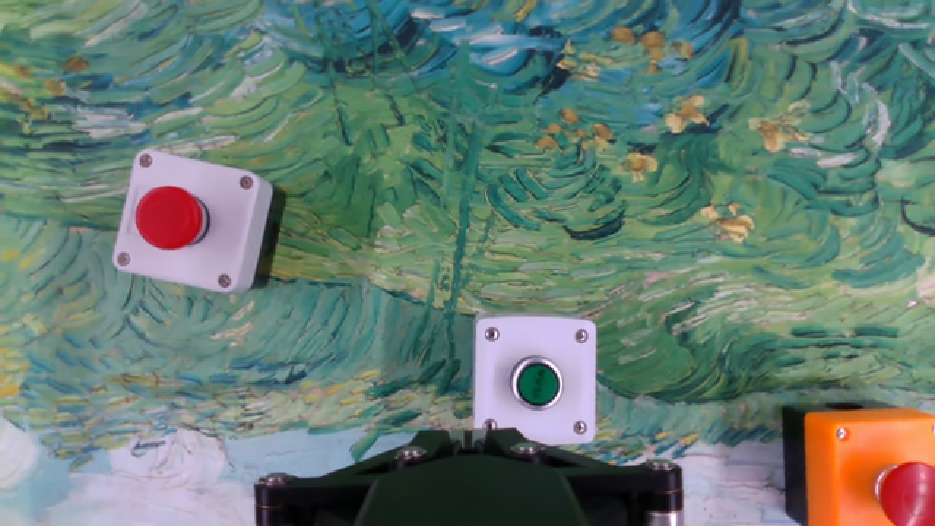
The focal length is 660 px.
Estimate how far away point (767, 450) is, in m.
0.460
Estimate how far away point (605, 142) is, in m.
0.459
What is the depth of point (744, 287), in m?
0.461
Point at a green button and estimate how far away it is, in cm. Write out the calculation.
Location: (536, 380)
Endpoints: (537, 363), (537, 405)
Apparent span = 405 - 363 = 42 px
Real span ≈ 2.4 cm
Depth = focal length × real span / apparent span = 660 × 2.4 / 42 = 37.7 cm
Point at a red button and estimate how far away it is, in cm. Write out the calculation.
Location: (170, 212)
Endpoints: (146, 194), (193, 241)
Apparent span = √((193 - 146)² + (241 - 194)²) = 66 px
Real span ≈ 3.6 cm
Depth = focal length × real span / apparent span = 660 × 3.6 / 66 = 36.0 cm
